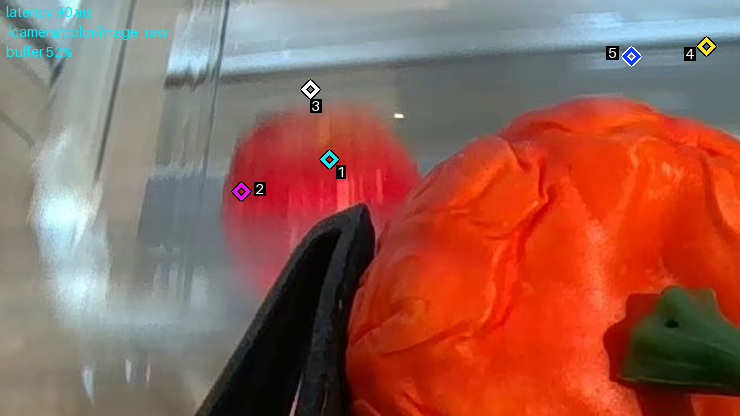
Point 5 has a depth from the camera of 428 millimetres.
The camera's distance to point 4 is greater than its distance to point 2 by 114 millimetres.
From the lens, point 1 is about 299 millimetres away.
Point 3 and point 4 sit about 234 millimetres from each other.
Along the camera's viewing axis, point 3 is 471 millimetres out.
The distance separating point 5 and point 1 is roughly 221 millimetres.
